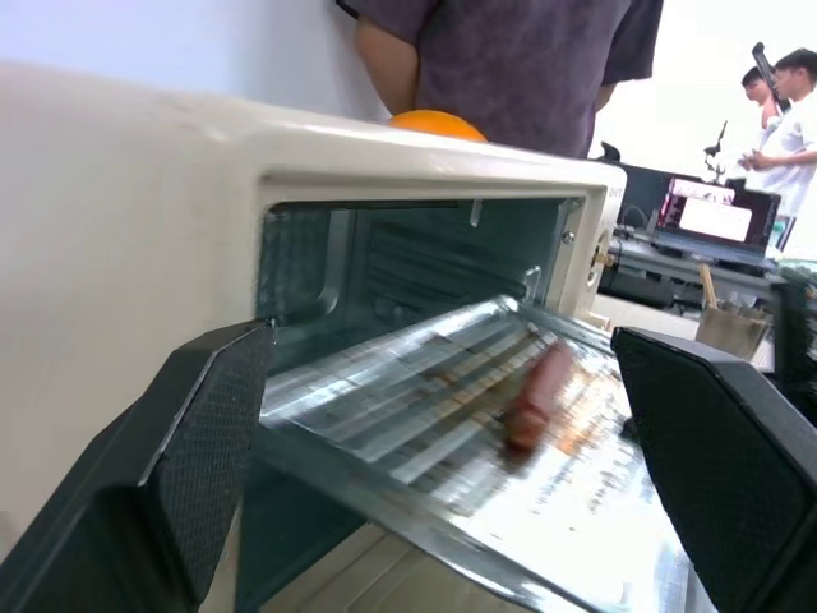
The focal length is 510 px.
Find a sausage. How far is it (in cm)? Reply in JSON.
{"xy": [534, 408], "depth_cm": 22.2}
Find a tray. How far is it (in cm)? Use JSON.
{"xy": [389, 424], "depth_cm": 19.8}
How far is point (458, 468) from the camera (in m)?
0.183
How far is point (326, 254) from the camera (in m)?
0.417
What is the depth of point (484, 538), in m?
0.150
